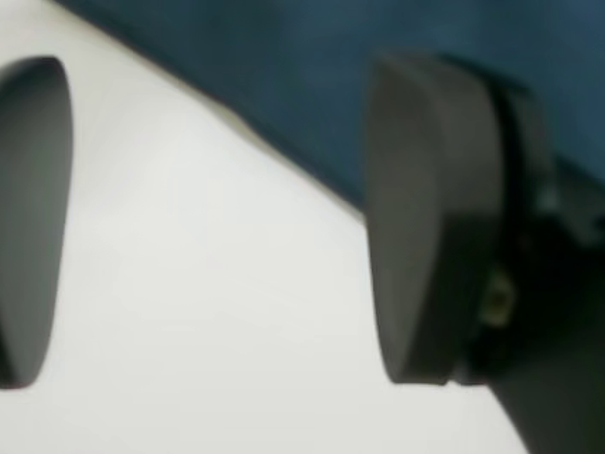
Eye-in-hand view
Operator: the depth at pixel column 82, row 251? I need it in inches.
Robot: About 6.5 in from the camera.
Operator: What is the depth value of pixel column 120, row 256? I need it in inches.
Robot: 6.5 in from the camera.
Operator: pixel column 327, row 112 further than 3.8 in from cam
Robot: Yes
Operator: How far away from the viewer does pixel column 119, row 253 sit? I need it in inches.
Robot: It's 6.5 in away.
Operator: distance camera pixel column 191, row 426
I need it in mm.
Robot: Around 170 mm.
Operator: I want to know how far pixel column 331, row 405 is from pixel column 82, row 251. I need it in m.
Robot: Roughly 0.062 m in a straight line.
